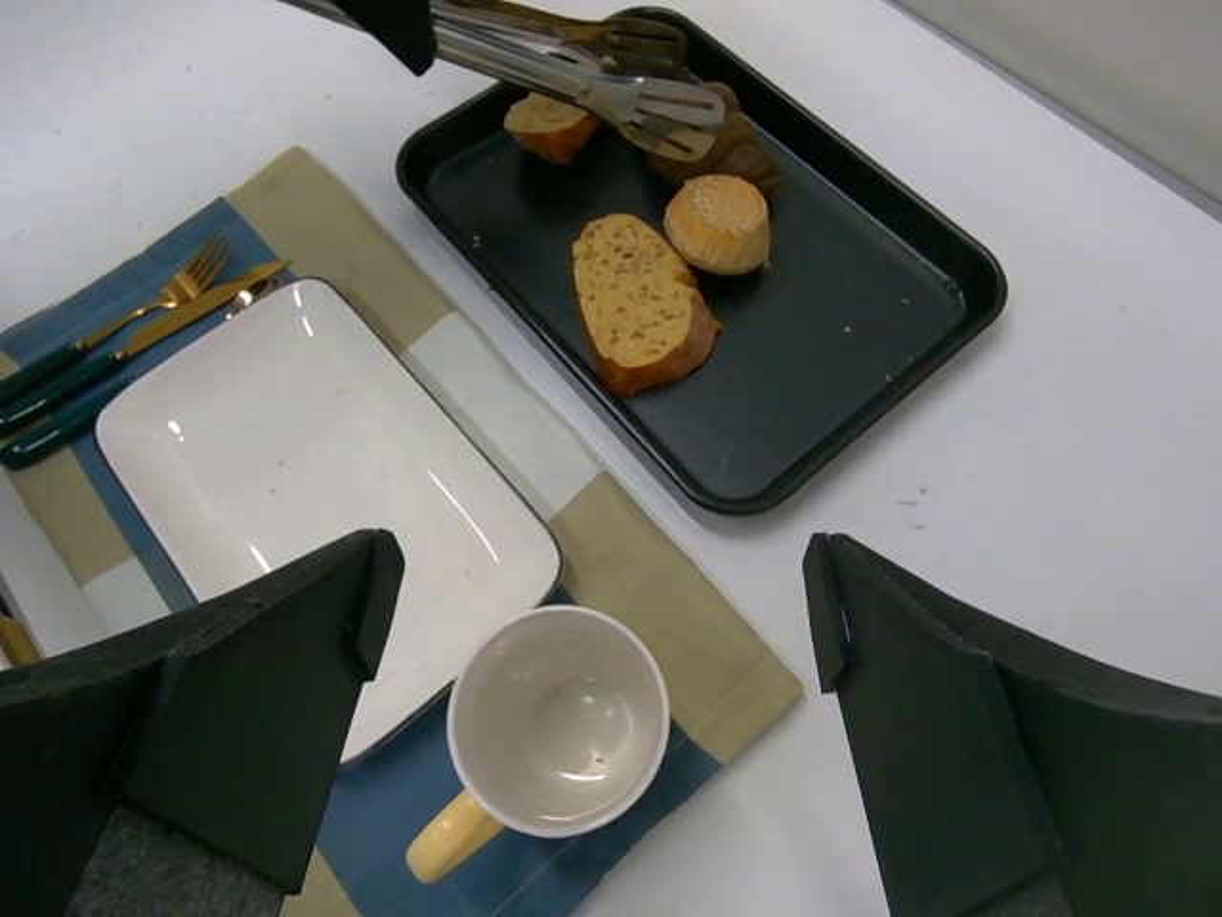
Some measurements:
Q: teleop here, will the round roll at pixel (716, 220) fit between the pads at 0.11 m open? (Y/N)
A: Y
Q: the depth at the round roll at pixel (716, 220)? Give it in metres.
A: approximately 0.432 m
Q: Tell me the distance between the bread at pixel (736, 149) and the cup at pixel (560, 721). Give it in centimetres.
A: approximately 35.3 cm
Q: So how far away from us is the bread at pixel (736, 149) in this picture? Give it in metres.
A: approximately 0.471 m
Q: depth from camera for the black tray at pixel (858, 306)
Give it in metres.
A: approximately 0.454 m
